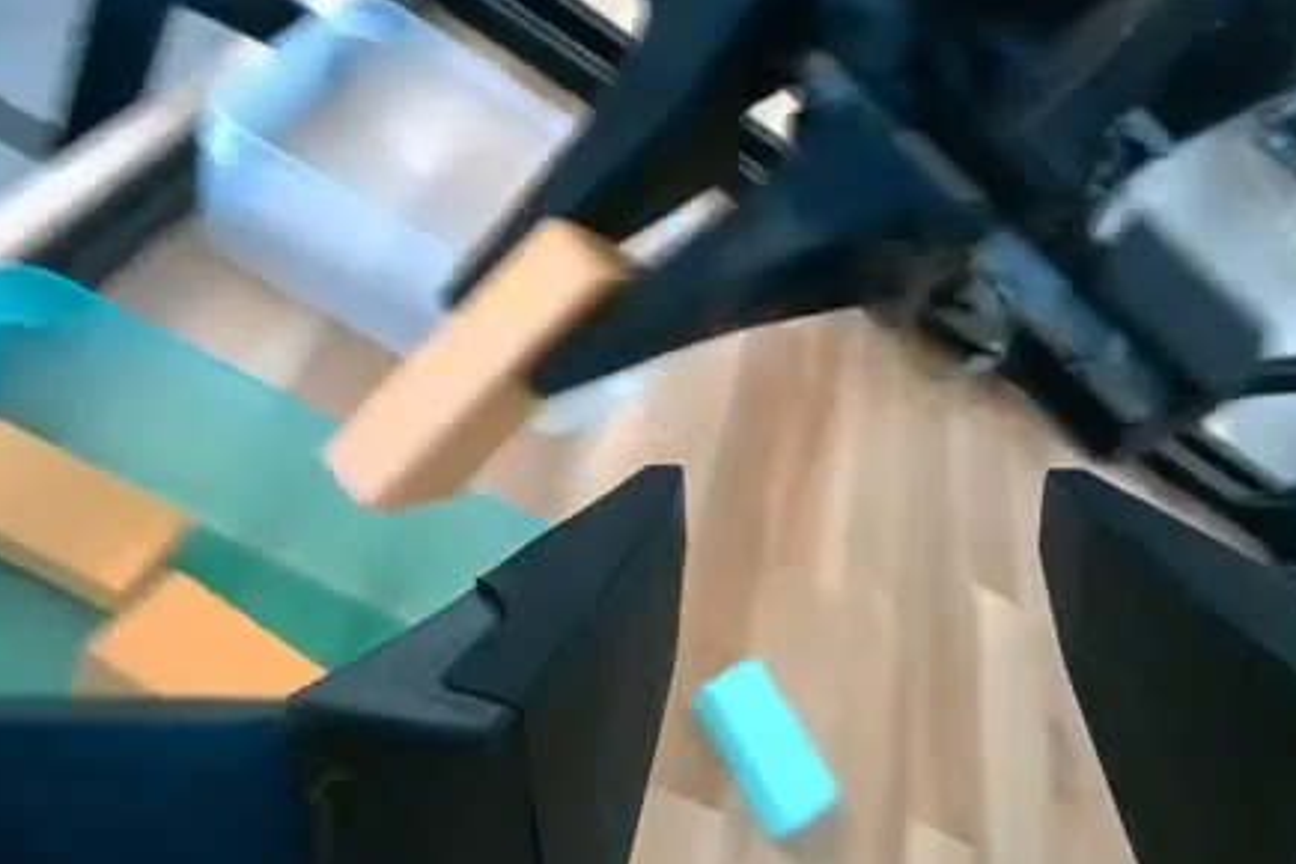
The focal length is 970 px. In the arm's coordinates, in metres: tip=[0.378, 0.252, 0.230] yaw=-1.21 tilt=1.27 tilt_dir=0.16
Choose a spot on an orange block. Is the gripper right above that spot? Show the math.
Orange block: pixel (180, 648)
Spot straight below the gripper: below the image
Error right in the image ~ -0.070 m
Error up in the image ~ 0.068 m
Image right, in the arm's axes = (cos(yaw), sin(yaw)) = (cos(-1.21), sin(-1.21)) = (0.353, -0.936)
Image up, in the arm's axes = (-sin(yaw), cos(yaw)) = (0.936, 0.353)
Move = error right * image right + error up * image up = -0.070 * (0.353, -0.936) + 0.068 * (0.936, 0.353) = (0.039, 0.090) m
New position = tip + move = (0.378, 0.252) + (0.039, 0.090) = (0.417, 0.342) m
Length of the move = sqrt(0.039**2 + 0.090**2) = 0.098 m
Lined up (within 0.02 m)? 0.098 >= 0.02, so no
